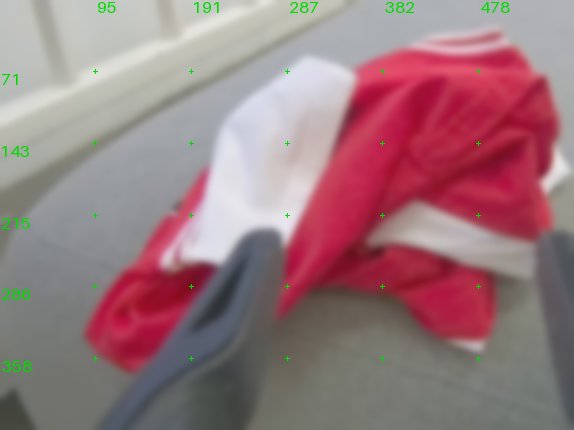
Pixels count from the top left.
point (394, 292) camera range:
0.326 m.
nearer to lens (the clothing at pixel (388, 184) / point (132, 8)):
The clothing at pixel (388, 184).
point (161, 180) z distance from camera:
0.454 m.
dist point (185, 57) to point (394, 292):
0.726 m.
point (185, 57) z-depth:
0.968 m.
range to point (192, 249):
0.340 m.
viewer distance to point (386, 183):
0.309 m.
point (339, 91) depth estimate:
0.328 m.
